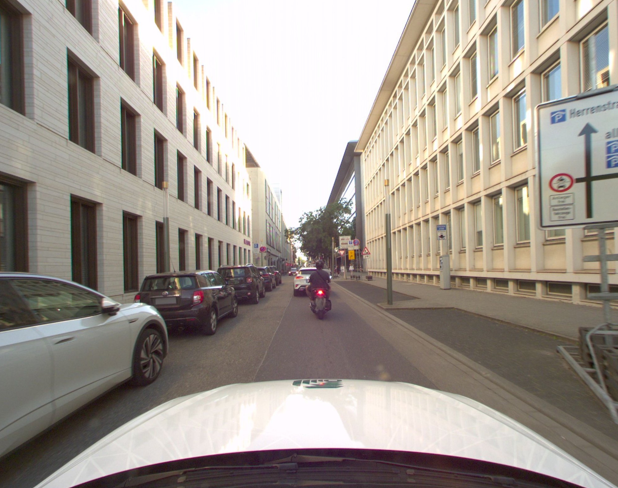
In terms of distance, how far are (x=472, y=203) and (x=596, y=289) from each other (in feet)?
21.1

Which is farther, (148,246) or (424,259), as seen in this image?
(424,259)

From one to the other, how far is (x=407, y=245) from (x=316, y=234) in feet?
92.3

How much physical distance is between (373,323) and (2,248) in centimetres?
896

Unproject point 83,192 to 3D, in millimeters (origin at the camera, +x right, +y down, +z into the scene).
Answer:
(-6713, -1504, 9243)

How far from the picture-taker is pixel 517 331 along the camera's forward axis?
20.0ft

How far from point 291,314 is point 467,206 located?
938cm

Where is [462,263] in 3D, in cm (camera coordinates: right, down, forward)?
(732, 94, 1420)

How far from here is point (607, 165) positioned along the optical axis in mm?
3660

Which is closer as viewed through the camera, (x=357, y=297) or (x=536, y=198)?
(x=536, y=198)

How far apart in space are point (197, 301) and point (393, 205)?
21.4m

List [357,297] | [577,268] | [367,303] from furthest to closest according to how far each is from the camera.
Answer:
1. [357,297]
2. [367,303]
3. [577,268]

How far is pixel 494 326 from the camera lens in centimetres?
667

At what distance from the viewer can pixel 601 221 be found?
3672 mm

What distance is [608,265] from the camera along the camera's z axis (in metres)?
7.33

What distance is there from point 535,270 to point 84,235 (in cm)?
1437

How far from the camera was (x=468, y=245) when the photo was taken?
13314 millimetres

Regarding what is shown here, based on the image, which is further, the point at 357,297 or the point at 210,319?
the point at 357,297

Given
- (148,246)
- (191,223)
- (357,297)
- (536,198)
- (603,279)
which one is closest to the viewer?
(536,198)

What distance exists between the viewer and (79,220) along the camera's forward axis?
928cm

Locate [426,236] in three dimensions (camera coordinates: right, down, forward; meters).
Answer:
(7.24, -0.46, 18.52)

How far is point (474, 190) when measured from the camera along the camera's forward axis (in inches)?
520

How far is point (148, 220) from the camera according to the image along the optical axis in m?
12.8
